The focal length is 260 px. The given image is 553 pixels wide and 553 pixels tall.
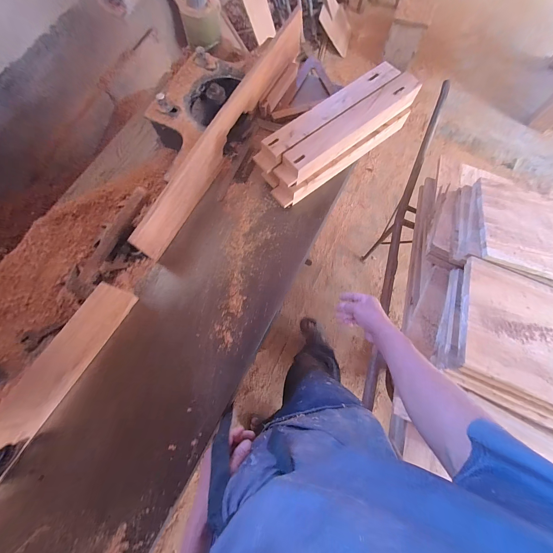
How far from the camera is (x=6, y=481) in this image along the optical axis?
1.806ft

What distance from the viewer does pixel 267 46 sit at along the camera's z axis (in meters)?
0.705

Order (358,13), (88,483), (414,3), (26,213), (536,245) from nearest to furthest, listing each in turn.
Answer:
(88,483), (536,245), (26,213), (414,3), (358,13)

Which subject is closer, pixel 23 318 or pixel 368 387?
pixel 23 318

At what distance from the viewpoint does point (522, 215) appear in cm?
74.2

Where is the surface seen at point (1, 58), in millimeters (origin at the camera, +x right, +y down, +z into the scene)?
(-1174, -932, 1070)

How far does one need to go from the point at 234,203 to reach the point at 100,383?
0.558 m

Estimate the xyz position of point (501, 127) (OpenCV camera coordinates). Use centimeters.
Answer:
(147.9, -97.9, 169.2)

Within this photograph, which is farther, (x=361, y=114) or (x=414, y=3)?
(x=414, y=3)

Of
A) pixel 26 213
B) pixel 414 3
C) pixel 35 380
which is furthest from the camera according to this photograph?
pixel 414 3

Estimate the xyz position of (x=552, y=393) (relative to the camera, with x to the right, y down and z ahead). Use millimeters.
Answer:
(581, 246, 548)

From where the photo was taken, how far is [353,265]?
1522mm

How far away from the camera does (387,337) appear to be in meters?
0.482

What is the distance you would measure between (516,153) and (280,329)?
1.876 metres

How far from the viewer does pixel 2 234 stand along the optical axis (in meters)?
1.099

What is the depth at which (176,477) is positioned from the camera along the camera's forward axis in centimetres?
52.8

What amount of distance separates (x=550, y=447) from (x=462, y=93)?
2067 millimetres

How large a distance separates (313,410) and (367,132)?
2.302 ft

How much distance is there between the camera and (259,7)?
1.471m

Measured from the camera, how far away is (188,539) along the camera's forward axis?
0.368 m

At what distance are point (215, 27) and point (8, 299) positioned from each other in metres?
0.958

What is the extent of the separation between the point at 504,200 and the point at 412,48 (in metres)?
1.583

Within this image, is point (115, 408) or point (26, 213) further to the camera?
point (26, 213)
